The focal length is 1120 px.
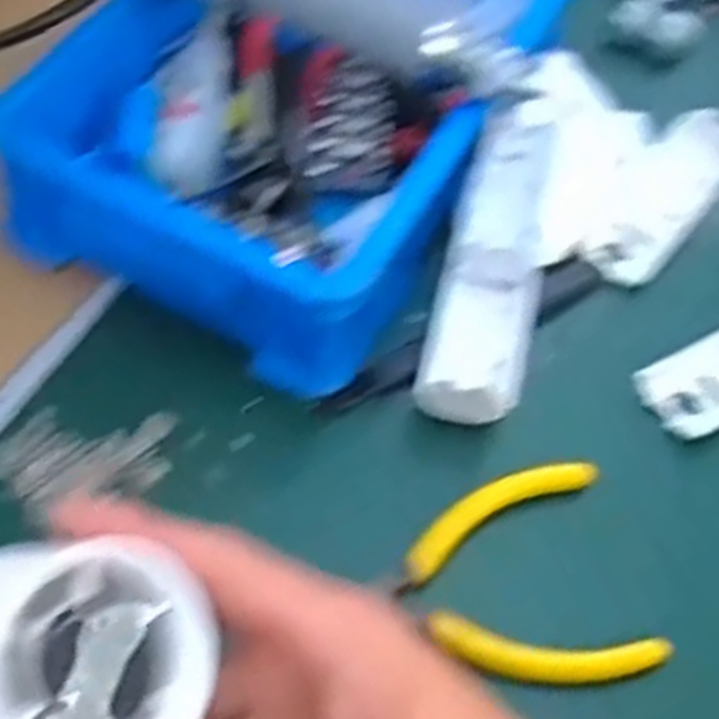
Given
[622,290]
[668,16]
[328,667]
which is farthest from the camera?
[668,16]

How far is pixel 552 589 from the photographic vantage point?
0.43 meters

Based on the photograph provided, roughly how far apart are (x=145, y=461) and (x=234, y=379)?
0.05 meters

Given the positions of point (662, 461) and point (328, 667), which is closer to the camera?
point (328, 667)

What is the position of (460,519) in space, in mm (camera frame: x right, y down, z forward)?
(37, 59, 416)

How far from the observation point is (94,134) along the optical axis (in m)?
0.46

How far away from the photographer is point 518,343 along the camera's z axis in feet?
1.48

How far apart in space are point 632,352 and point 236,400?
16.9 centimetres

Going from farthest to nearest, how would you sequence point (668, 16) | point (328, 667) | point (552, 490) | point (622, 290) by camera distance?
1. point (668, 16)
2. point (622, 290)
3. point (552, 490)
4. point (328, 667)

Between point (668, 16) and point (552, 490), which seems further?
point (668, 16)

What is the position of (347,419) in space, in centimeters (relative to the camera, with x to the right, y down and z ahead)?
(-0.5, 2.4, 45.4)

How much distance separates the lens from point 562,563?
0.43 m

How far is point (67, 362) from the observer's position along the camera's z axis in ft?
1.48

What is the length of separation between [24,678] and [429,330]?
24.0 cm

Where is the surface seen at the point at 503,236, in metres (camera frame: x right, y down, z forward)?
(0.060, -0.051, 0.470)

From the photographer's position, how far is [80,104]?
45.0 cm

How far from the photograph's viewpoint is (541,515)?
1.426ft

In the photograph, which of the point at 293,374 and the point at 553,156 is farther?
the point at 553,156

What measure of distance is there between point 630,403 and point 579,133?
0.14 m

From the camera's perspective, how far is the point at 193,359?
462mm

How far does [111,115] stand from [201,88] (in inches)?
2.17

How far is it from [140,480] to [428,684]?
0.17 meters

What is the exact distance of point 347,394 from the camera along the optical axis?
45.4 centimetres
